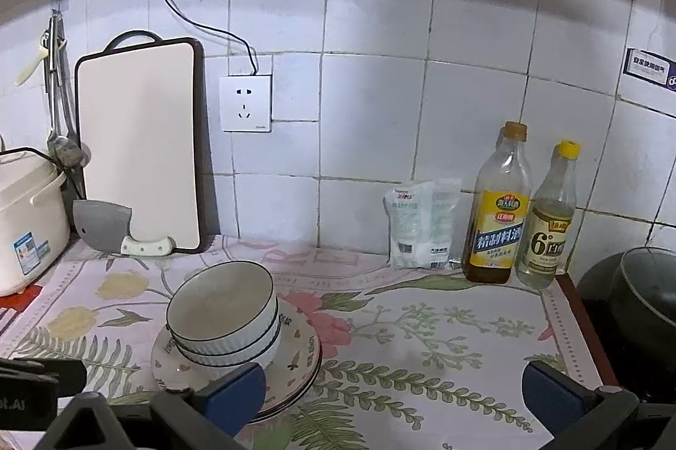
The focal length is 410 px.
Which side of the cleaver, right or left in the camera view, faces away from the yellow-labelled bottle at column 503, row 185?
Left.
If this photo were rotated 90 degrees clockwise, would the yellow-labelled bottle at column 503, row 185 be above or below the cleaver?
Below.
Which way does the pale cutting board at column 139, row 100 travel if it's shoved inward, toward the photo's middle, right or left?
Right.
